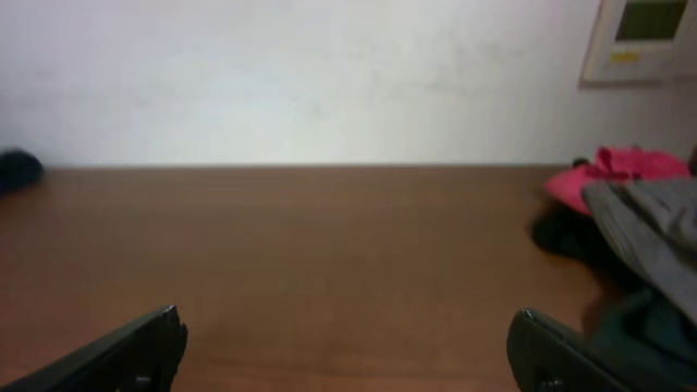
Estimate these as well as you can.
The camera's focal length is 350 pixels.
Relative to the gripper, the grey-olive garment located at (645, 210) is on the right.
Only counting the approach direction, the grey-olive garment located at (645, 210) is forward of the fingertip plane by twenty-four centimetres.
